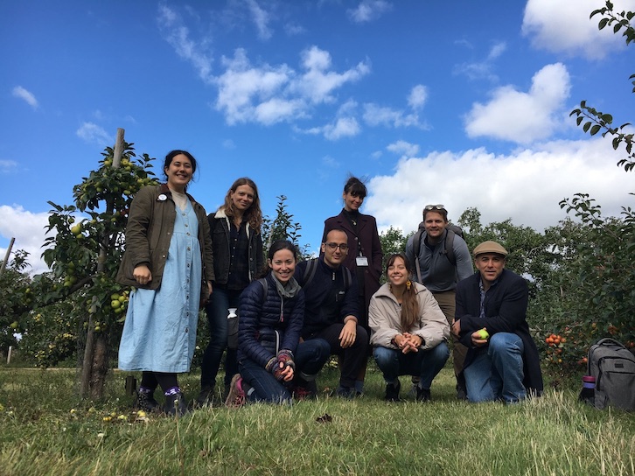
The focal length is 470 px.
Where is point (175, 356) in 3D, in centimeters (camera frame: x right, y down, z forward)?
(-106, 89, 351)

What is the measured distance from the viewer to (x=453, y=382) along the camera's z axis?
7379mm

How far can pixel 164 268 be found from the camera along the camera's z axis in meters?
3.59

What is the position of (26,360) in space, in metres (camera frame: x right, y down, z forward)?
(-9.87, 4.14, 15.90)

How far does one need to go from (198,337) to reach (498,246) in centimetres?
553

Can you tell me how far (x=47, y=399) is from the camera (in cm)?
400

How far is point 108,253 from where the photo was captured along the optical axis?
434cm

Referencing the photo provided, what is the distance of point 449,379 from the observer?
809 cm

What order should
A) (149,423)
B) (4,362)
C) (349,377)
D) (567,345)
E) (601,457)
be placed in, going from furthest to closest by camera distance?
(4,362), (567,345), (349,377), (149,423), (601,457)

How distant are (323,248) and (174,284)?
1.59 metres

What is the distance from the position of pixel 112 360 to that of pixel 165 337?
165cm

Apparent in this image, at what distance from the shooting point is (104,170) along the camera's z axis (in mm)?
4367

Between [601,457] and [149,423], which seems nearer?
[601,457]

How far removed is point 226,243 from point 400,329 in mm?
1824

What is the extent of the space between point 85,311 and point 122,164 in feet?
4.74

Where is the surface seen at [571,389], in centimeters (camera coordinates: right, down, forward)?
(319, 191, 589)

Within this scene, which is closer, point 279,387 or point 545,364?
point 279,387

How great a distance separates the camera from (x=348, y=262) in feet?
16.0

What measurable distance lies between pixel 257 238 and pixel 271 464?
276 cm

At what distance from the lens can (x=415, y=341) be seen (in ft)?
13.7

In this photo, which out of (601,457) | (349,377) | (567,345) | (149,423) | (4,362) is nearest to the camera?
(601,457)

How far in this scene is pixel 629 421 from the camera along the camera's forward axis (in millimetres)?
3111
